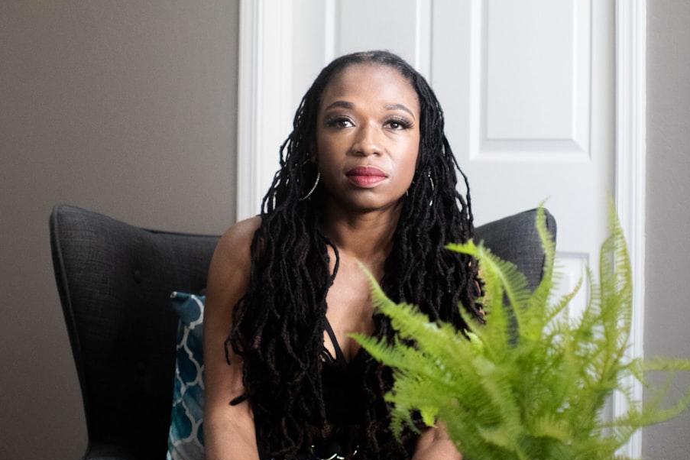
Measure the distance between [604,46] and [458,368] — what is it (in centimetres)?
156

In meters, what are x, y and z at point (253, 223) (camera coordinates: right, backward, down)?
(-0.17, -1.53, -0.01)

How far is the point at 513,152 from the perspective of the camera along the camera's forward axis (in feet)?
7.07

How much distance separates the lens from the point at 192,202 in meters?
2.42

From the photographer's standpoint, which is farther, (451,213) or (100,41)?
(100,41)

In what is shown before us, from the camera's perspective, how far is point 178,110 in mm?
2443

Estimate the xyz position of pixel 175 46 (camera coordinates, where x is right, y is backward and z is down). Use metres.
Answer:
(-0.50, -2.45, -0.54)

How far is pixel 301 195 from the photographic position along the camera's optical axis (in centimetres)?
153

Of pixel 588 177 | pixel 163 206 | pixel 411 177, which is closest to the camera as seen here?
pixel 411 177

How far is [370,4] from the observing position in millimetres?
2341

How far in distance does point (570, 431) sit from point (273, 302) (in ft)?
2.63

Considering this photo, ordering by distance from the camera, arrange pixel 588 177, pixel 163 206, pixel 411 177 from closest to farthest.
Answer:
pixel 411 177
pixel 588 177
pixel 163 206

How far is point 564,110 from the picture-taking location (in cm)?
209

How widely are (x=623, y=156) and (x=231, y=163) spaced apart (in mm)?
1069

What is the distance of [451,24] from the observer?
7.31 ft

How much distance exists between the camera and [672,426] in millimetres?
1948

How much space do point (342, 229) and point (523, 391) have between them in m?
0.86

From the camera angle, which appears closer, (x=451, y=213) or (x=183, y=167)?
(x=451, y=213)

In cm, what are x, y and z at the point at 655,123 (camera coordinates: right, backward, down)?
(74, -198, -25)

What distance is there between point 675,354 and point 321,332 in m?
0.97

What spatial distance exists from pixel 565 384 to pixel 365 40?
180 cm

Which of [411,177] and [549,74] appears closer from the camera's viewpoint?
[411,177]

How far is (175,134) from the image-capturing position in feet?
8.01
